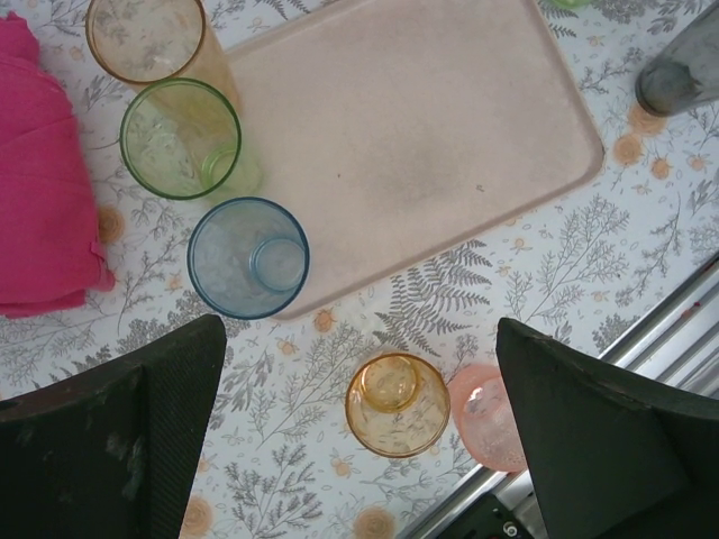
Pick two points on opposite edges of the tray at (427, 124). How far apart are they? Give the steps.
Real size ≈ 32.8 cm
Edges: (262, 184), (556, 47)
Apparent size = sqrt((556 - 262)^2 + (184 - 47)^2) = 324 px
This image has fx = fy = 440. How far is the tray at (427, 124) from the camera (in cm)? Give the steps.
Depth = focal length * real size / apparent size = 440 * 32.8 / 324 = 44.5 cm
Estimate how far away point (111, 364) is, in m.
0.099
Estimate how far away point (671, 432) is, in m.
0.065
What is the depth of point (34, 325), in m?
0.438
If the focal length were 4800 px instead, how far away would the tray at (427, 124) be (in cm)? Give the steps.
Depth = focal length * real size / apparent size = 4800 * 32.8 / 324 = 485.9 cm
